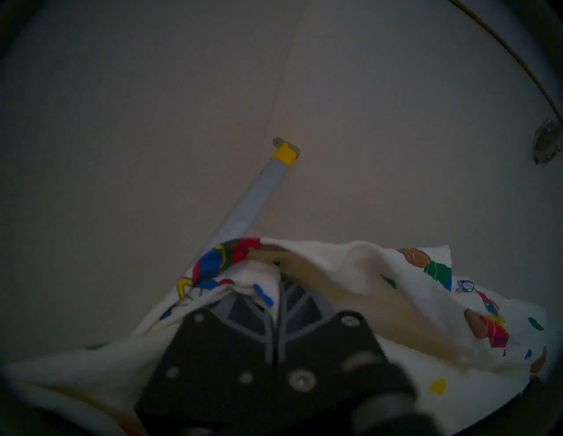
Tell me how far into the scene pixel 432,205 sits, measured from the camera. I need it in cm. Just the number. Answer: 29.3
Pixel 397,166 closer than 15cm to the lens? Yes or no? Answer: no
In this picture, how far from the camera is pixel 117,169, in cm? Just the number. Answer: 35.0
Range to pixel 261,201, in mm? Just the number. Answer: 262
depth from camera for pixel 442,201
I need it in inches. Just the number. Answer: 11.1
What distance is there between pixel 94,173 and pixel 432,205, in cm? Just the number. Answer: 58.5
